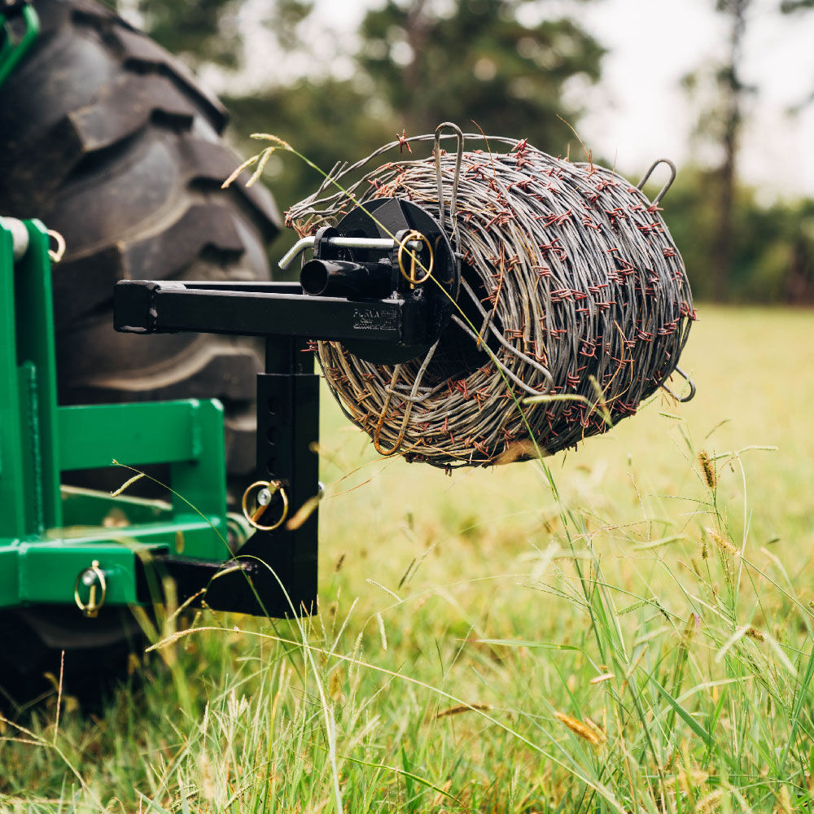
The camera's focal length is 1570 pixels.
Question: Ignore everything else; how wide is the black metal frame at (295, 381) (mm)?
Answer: 321 mm.

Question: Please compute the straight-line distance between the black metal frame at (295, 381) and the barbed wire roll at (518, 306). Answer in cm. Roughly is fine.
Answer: 27 cm.

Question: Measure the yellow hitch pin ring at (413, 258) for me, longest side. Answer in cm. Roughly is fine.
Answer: 5 cm.

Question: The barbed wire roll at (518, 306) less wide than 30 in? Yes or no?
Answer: Yes.

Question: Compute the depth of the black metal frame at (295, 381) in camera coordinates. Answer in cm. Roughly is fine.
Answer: 170 cm.

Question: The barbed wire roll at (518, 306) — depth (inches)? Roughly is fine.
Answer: 62 in.

